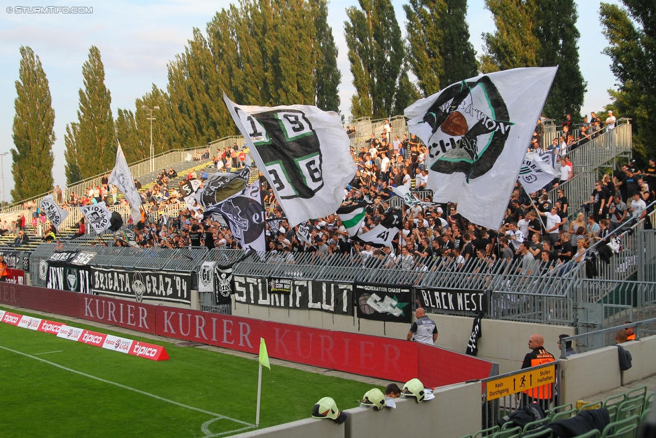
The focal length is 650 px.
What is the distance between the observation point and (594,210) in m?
18.0

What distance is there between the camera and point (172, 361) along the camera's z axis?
17.2 meters

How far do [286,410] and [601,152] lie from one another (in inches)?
638

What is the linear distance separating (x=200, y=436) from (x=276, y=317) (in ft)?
30.8

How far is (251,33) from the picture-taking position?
6216 centimetres

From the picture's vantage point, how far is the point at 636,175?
58.3ft

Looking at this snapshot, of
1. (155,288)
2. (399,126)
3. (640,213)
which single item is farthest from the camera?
(399,126)

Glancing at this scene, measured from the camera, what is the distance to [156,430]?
37.8 feet

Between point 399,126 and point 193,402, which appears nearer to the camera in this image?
point 193,402

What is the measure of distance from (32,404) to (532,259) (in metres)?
11.1

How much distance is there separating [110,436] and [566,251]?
10323mm

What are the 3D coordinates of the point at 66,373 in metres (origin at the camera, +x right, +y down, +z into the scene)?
(-6.46, 3.80, 16.12)

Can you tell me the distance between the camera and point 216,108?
2483 inches

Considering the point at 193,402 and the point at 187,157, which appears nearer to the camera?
the point at 193,402

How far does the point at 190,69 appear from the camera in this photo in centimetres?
6688

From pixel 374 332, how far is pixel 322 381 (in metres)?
3.08

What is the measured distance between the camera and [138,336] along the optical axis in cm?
2114

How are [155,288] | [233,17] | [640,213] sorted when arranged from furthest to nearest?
[233,17]
[155,288]
[640,213]

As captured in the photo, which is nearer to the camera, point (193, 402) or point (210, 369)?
point (193, 402)

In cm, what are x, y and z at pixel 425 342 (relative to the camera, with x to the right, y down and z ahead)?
(206, 260, 1383)

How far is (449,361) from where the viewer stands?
40.2ft

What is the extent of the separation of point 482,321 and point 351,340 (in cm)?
304

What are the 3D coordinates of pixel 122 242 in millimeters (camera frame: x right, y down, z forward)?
(-9431, 1081, 30000)
